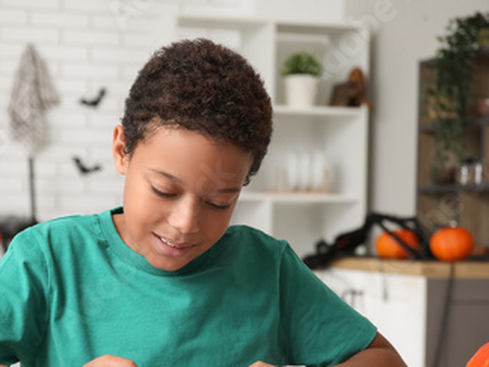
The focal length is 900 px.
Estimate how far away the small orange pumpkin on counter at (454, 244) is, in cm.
361.2
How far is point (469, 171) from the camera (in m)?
4.133
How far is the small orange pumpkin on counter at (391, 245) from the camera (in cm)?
383.6
